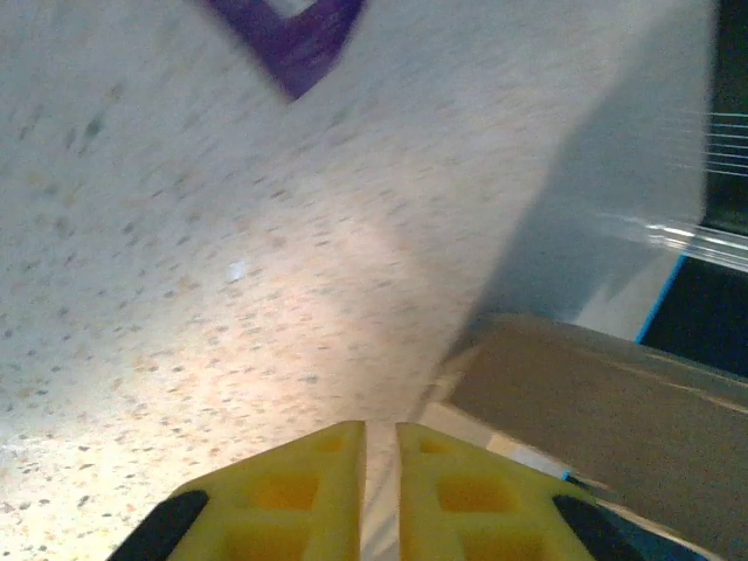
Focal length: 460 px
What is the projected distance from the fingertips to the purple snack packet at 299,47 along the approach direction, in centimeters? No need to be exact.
9cm
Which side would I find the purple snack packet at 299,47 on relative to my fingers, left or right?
Left
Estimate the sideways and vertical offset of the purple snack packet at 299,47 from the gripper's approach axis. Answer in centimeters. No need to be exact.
Left by 3cm, up by 7cm
